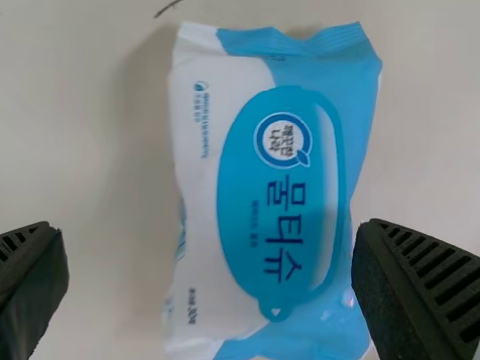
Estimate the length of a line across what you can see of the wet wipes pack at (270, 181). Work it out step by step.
Real span ≈ 13.6 cm
Edges: (264, 356), (276, 31)
Apparent span = √((276 − 264)² + (356 − 31)²) = 325 px
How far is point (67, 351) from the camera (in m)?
0.191
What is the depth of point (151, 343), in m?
0.193
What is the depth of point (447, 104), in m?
0.196
